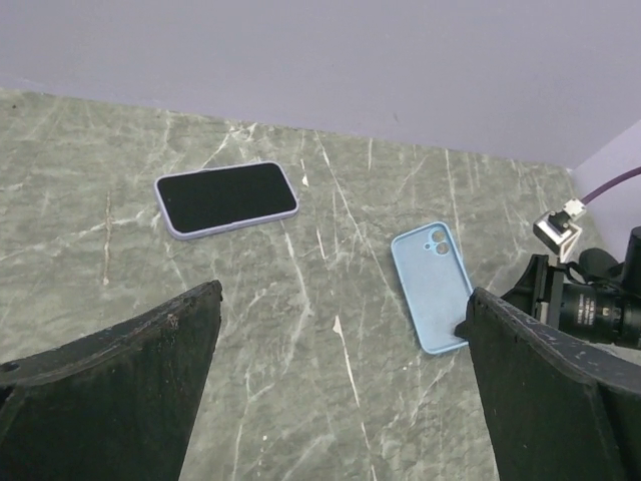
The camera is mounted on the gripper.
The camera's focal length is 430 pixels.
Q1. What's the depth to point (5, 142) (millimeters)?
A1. 442

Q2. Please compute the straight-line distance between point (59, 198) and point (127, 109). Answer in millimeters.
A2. 138

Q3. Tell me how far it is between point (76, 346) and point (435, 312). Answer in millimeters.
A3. 483

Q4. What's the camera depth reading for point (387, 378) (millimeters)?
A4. 470

